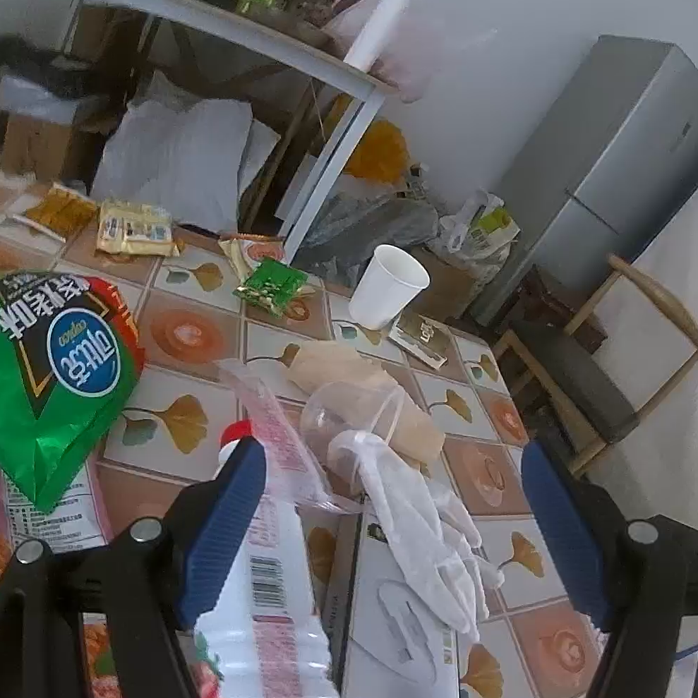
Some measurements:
Q: will need to grip the white paper cup, how wide is it
Measure in cm. Round it. Return JSON.
A: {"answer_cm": 6}
Q: Farther one, the fridge or the green snack bag at <37, 360>? Return JSON.
A: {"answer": "fridge"}
Q: Let me know the length of the white paper cup. Measure in cm. Round it. Return JSON.
A: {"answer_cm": 10}
